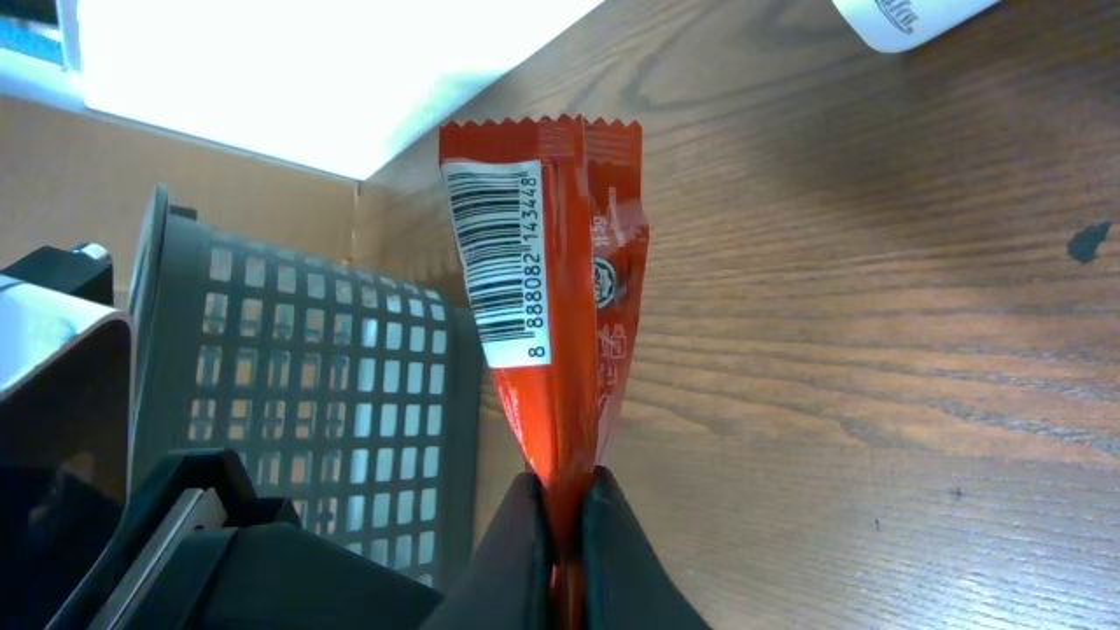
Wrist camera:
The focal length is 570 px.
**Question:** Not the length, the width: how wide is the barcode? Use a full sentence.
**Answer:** The width of the barcode is 13 mm.

